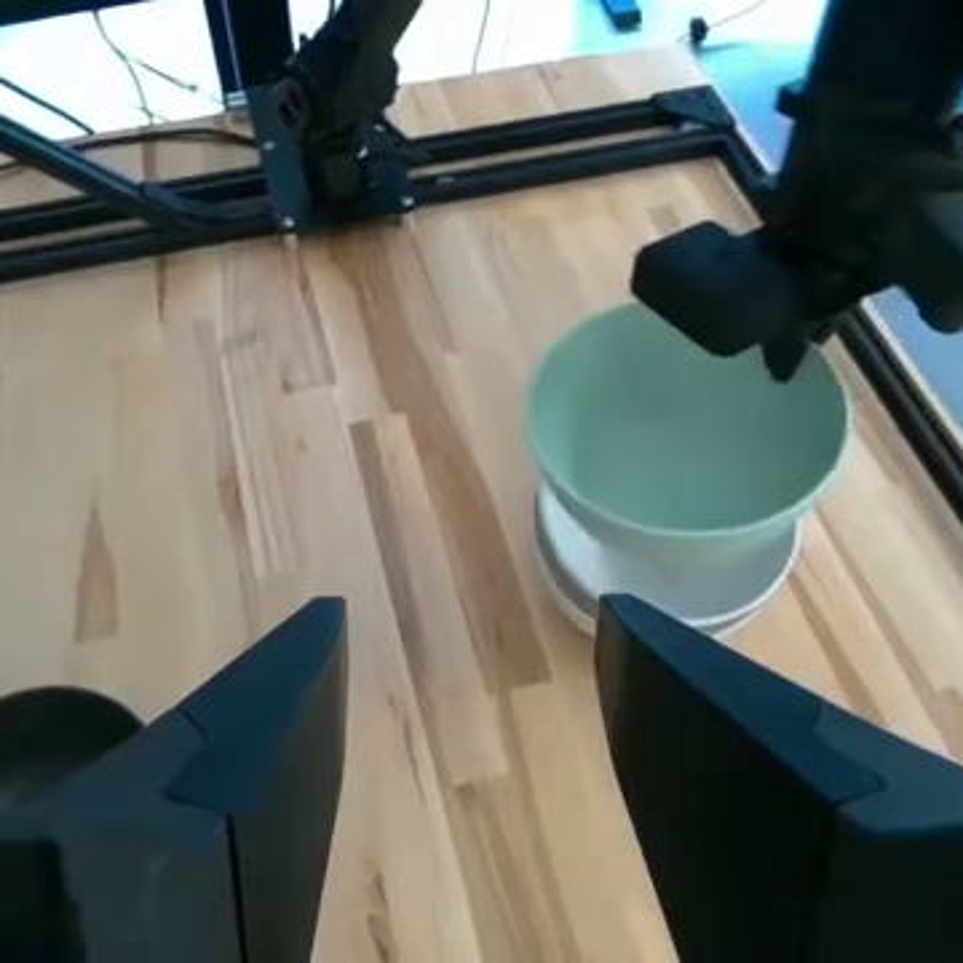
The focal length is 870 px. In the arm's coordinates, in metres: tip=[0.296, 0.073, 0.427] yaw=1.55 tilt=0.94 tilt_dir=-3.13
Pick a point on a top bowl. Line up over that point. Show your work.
Top bowl: pixel (686, 450)
Going straight down, the gripper lands at: (460, 960)
Offset right in the picture ≈ 0.135 m
Offset up in the picture ≈ 0.239 m
Picture right, in the arm's axes = (cos(yaw), sin(yaw)) = (cos(1.55), sin(1.55)) = (0.021, 1.000)
Picture up, in the arm's axes = (-sin(yaw), cos(yaw)) = (-1.000, 0.021)
Move = offset right · picture right + offset up · picture up = 0.135 · (0.021, 1.000) + 0.239 · (-1.000, 0.021) = (-0.236, 0.140) m
Target = tip + move = (0.296, 0.073) + (-0.236, 0.140) = (0.060, 0.213) m
Distance to move = √((-0.236)² + 0.140²) = 0.274 m
Lined up already (within 0.02 m)? 0.274 ≥ 0.02, so no
